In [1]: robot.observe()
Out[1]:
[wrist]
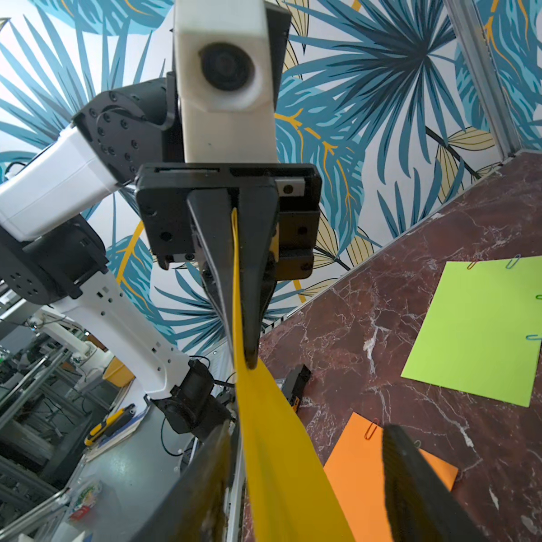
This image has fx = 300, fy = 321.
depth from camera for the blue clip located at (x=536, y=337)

346 mm

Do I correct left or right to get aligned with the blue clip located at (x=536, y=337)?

right

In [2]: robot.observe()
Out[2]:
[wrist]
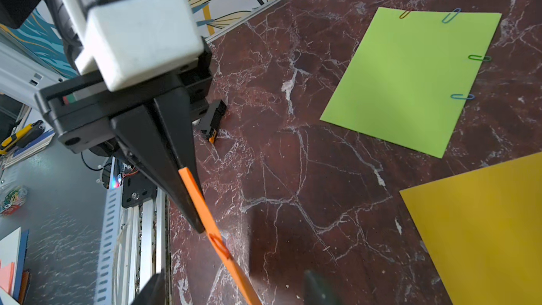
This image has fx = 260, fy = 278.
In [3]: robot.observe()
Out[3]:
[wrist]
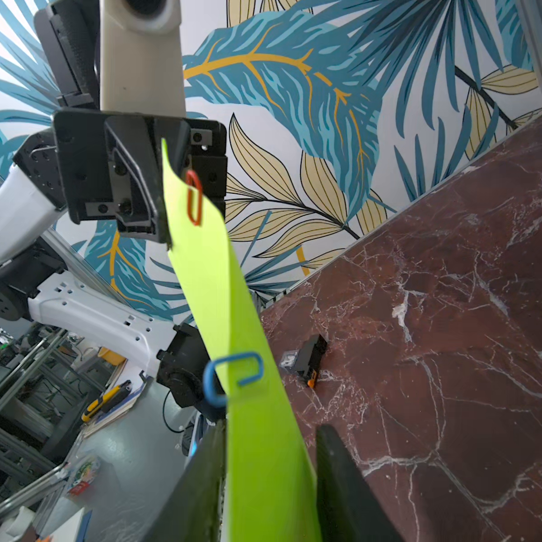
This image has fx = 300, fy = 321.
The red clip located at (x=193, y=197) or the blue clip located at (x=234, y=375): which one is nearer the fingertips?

the blue clip

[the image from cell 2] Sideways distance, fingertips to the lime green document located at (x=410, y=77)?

right by 237 mm

